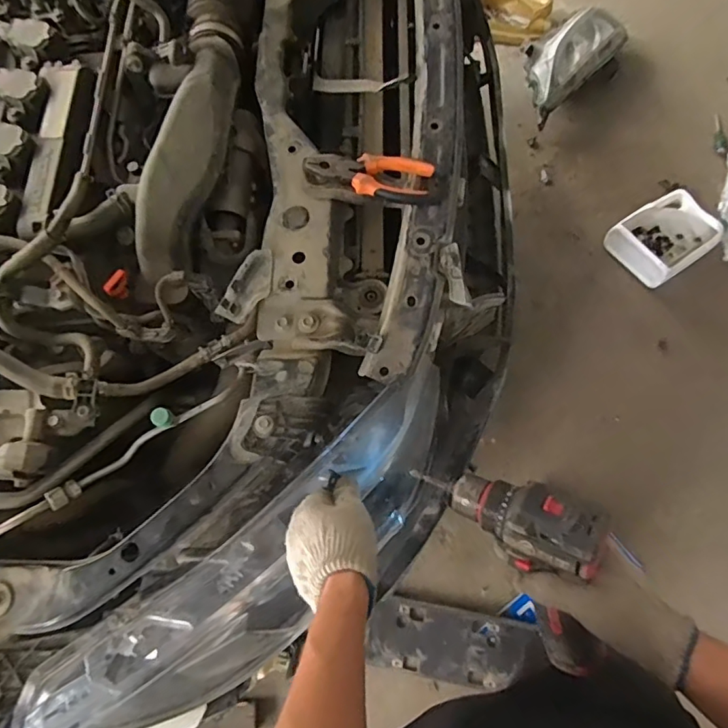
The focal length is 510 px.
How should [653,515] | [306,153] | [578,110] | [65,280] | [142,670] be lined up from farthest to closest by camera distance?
[578,110]
[653,515]
[306,153]
[65,280]
[142,670]

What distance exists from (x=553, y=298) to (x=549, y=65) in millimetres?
762

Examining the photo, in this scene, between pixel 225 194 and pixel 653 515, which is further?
pixel 653 515

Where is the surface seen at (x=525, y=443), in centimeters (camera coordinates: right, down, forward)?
(42.7, 20.9, 133.2)

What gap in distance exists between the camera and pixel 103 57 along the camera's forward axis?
2.116 feet

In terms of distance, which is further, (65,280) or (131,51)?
(131,51)

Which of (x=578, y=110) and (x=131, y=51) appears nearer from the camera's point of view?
(x=131, y=51)

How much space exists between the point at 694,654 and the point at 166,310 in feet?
1.939

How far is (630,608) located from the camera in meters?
0.406

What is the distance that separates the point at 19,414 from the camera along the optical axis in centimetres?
53.3

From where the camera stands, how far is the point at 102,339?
1.935ft

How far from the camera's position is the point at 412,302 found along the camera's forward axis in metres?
0.559

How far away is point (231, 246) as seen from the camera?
0.616 metres

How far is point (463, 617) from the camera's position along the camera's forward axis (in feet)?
3.770

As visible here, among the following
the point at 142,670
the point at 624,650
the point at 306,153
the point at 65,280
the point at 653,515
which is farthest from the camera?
the point at 653,515

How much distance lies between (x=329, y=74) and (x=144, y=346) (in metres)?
0.463

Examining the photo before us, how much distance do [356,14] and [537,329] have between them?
968 millimetres

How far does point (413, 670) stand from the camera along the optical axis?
1.103 m

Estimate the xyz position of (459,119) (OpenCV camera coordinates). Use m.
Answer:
(0.118, -0.303, 0.625)

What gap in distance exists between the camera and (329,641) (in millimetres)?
356

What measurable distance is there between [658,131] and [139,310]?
1.796 meters

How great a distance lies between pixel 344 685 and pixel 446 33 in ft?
2.409

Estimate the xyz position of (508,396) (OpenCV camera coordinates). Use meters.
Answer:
(0.388, 0.087, 1.353)
